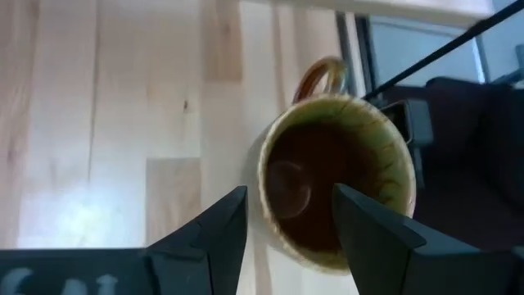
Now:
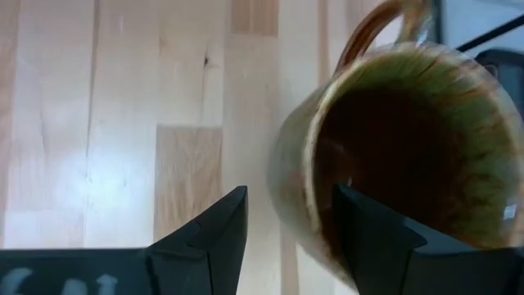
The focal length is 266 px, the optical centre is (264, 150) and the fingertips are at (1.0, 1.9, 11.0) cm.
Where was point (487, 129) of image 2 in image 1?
[388, 147]
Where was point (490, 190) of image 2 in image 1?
[394, 189]
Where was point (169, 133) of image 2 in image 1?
[156, 165]
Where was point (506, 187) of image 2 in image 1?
[403, 186]
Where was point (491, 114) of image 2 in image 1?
[388, 137]
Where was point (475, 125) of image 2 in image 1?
[381, 145]
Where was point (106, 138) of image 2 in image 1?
[104, 172]
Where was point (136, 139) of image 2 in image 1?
[129, 172]
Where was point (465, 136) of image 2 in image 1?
[376, 153]
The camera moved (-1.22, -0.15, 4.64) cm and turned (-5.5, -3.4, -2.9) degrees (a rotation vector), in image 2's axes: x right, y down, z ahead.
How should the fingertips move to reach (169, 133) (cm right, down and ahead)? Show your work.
Match in image 1: (156, 165)
Lens distortion: small
With the camera's turn undone = (156, 165) rotated by (5.5, 3.4, 2.9) degrees = (174, 134)
Parallax in x = 174 - 169 = 5 px, too small to triangulate
Depth by eye ≈ 19.0 cm
Right of the camera = (x - centre x) × depth / focal length = (169 - 264) × 19.0 / 266 = -6.8 cm
Down from the camera = (y - centre y) × depth / focal length = (133 - 150) × 19.0 / 266 = -1.2 cm
Offset = (right, down, depth) - fingertips = (-6.8, -1.2, 19.0) - (1.0, 1.9, 11.0) = (-7.8, -3.1, 8.0) cm
Between the fingers? no
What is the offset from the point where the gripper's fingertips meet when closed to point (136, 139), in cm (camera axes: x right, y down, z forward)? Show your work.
Match in image 1: (129, 172)
Lens distortion: small
With the camera's turn undone = (129, 172) rotated by (5.5, 3.4, 2.9) degrees = (148, 140)
Parallax in x = 148 - 136 = 12 px
Pixels from centre = 148 - 264 = -116 px
Depth = (focal length × move right - pixels from centre × move ahead) / parallax = (266 × (-1.22) - (-116) × 4.64) / 12 = (-324.52 - (-538.24)) / 12 = 213.72 / 12 = 17.8 cm
Right of the camera = (x - centre x) × depth / focal length = (136 - 264) × 17.8 / 266 = -8.6 cm
Down from the camera = (y - centre y) × depth / focal length = (139 - 150) × 17.8 / 266 = -0.7 cm
Offset = (right, down, depth) - fingertips = (-8.6, -0.7, 17.8) - (1.0, 1.9, 11.0) = (-9.6, -2.6, 6.8) cm
Between the fingers? no
